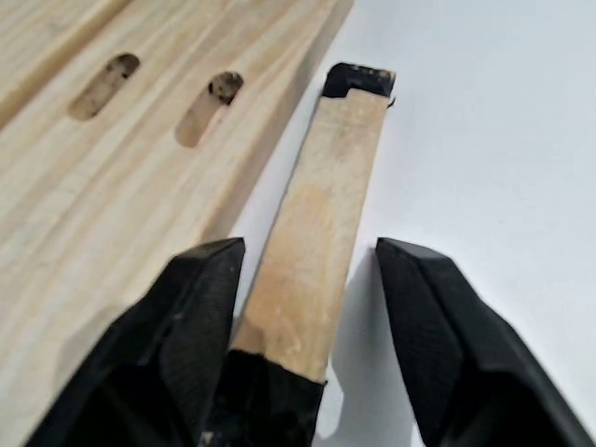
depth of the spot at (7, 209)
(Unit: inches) The depth of the spot at (7, 209) is 3.9 in.
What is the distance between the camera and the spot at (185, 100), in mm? The spot at (185, 100) is at a depth of 115 mm.
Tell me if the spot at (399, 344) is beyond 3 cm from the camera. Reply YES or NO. YES
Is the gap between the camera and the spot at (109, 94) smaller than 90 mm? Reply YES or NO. NO
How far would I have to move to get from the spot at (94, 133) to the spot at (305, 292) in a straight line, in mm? A straight line from the spot at (94, 133) to the spot at (305, 292) would be 103 mm long.
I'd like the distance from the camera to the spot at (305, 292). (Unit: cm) In camera coordinates, the spot at (305, 292) has a depth of 8.5 cm.
